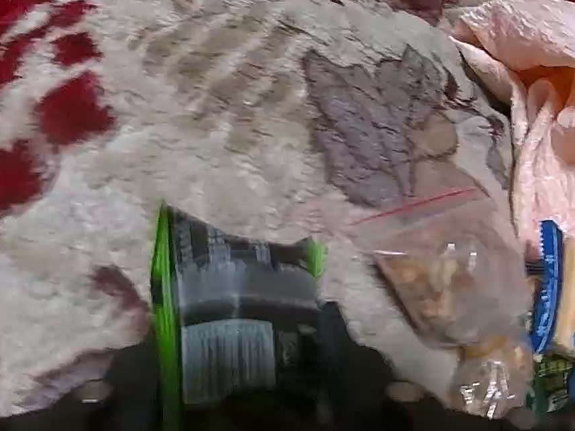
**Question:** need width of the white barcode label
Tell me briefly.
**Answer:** About 0.022 meters.

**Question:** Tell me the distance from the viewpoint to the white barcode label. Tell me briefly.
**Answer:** About 0.094 meters from the camera.

